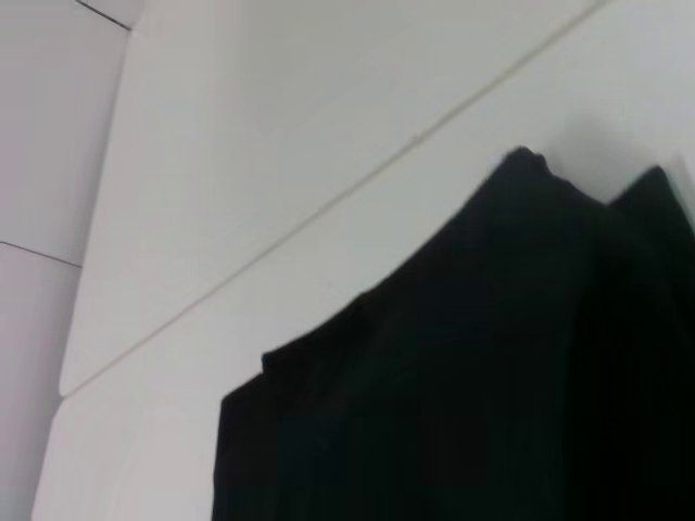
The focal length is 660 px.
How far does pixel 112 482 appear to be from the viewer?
52.9 centimetres

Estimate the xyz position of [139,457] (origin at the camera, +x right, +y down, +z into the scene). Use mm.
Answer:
(-163, 149, 505)

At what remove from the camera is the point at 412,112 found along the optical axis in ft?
1.201

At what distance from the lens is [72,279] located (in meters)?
0.857

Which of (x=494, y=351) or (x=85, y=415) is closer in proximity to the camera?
(x=494, y=351)

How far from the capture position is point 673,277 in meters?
0.215

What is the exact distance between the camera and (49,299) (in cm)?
82.8

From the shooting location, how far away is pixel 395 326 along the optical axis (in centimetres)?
30.8

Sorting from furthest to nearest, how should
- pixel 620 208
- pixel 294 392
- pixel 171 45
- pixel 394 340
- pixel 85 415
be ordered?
pixel 171 45, pixel 85 415, pixel 294 392, pixel 394 340, pixel 620 208

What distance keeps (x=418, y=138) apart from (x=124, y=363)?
37.6 centimetres

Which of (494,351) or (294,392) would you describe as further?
(294,392)

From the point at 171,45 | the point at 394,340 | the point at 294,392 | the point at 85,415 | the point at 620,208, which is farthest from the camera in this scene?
the point at 171,45

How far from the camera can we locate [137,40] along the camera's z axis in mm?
971

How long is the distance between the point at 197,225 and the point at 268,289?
0.163m

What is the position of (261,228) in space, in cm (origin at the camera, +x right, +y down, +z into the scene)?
(-6.6, -2.4, 46.9)

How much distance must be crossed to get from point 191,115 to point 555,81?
464mm

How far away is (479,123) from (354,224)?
0.095 metres

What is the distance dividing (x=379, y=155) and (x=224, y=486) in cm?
21.2

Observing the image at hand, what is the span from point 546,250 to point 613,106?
0.063m

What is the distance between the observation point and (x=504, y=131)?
0.303 metres

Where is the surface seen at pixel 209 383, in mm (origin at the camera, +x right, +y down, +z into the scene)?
(-100, 84, 455)

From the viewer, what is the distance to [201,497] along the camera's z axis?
1.353 feet

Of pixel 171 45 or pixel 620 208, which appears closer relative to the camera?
pixel 620 208
